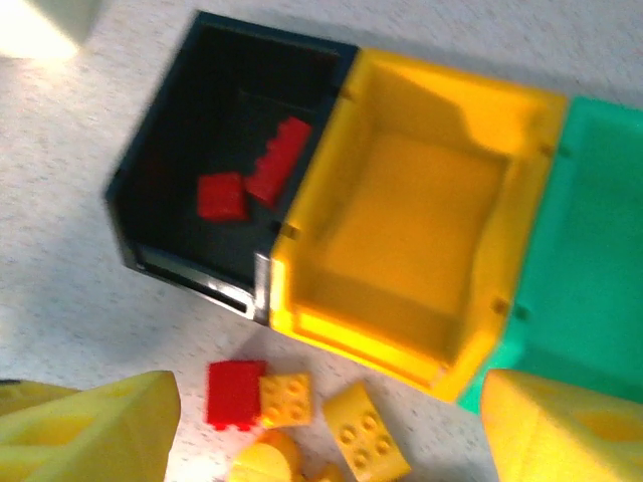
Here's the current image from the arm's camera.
If the left and right halves of the photo were swapped, would the part of the black bin at <151, 171> end up in the left half? Return JSON.

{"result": "no"}

To move the black bin at <151, 171> to the centre of the picture, should it be slid right or left? Return JSON.

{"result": "right"}

